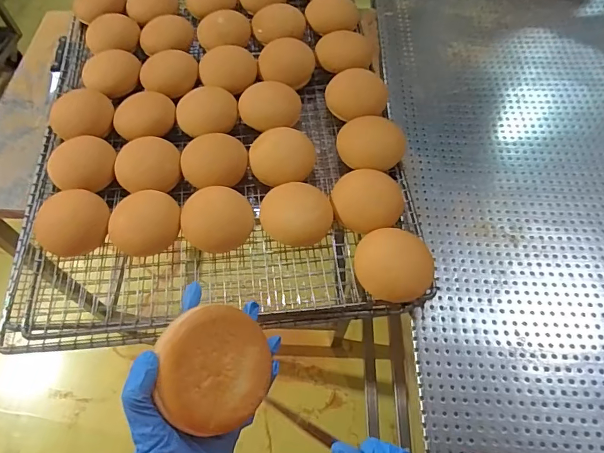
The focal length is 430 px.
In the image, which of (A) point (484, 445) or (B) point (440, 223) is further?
(B) point (440, 223)

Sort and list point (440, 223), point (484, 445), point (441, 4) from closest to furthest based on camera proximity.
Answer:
point (484, 445)
point (440, 223)
point (441, 4)

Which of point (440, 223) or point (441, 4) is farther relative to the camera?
point (441, 4)

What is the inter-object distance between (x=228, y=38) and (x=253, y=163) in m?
0.280

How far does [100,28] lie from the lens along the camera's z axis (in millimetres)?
737

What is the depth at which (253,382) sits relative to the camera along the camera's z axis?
341mm

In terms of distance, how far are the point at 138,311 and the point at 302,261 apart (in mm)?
232

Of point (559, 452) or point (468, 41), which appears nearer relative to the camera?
point (559, 452)

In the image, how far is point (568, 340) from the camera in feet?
1.887

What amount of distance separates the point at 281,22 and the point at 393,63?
22.1cm

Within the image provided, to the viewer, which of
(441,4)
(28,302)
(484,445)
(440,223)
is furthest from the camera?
(441,4)

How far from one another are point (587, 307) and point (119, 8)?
0.934 meters

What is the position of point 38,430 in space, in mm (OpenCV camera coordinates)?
(-793, 613, 1225)

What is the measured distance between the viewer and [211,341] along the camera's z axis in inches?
13.02

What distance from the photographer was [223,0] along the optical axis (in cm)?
80.4

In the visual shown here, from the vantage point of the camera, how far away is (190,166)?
61.6 cm

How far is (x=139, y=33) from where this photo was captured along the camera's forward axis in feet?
2.495

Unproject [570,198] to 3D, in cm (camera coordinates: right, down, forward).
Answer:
(41.1, -4.3, 68.7)

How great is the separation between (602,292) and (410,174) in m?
0.301

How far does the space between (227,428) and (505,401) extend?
36.3 centimetres

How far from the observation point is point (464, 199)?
663mm

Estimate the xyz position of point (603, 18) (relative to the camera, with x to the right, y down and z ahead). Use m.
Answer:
(0.600, -0.416, 0.898)

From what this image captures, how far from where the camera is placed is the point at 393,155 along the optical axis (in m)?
0.645
